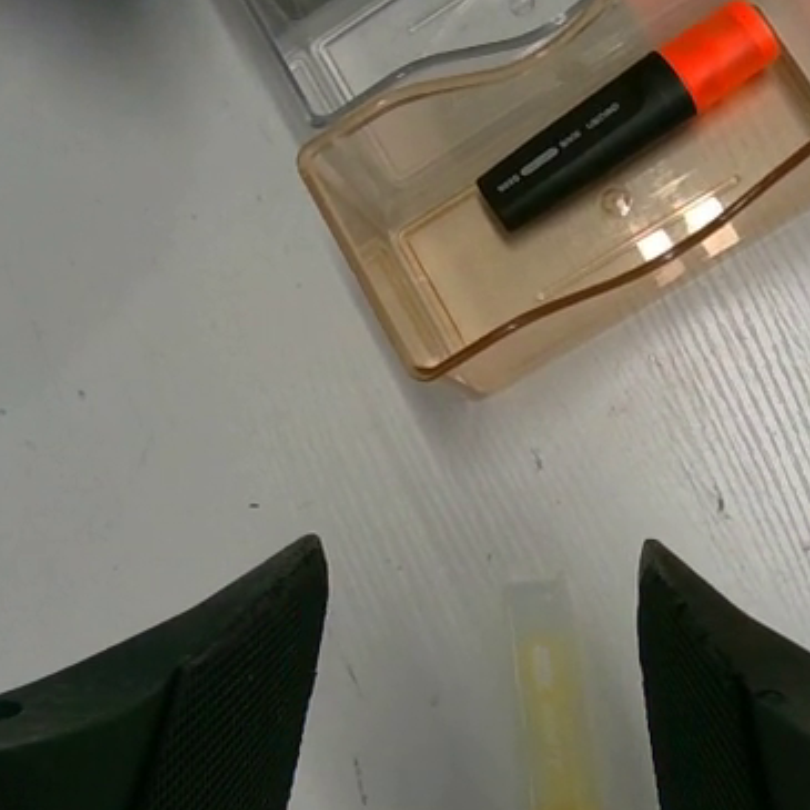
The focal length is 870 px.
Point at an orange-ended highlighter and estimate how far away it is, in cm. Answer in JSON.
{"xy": [704, 63], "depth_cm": 27.8}
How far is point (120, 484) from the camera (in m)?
0.32
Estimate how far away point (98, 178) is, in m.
0.34
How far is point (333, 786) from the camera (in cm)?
29.8
